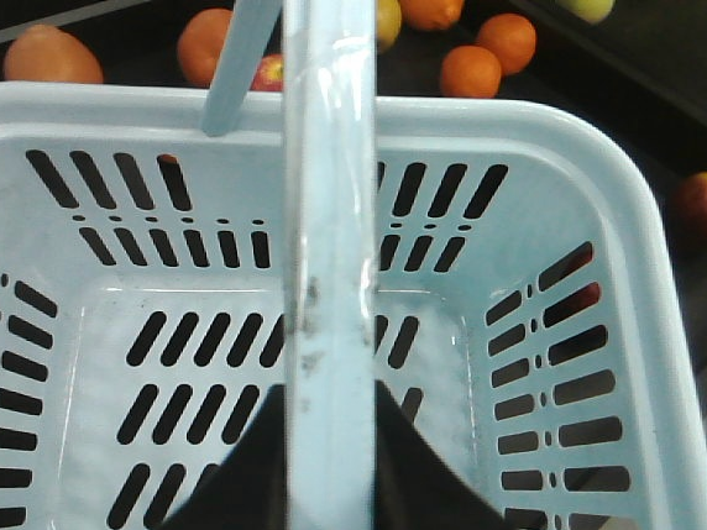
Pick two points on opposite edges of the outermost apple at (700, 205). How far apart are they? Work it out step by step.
True size ≈ 8.2 cm
Opposite edges: (700, 173), (700, 251)
Size in the image = 251 − 173 = 78 px
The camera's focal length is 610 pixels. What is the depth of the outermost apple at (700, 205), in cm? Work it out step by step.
Depth = focal length × true size / size in the image = 610 × 8.2 / 78 = 64.1 cm
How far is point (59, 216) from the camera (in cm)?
28.4
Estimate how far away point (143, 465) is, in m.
0.314
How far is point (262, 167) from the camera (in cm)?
24.8
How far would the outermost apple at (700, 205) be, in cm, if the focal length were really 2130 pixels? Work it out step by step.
Depth = focal length × true size / size in the image = 2130 × 8.2 / 78 = 223.9 cm
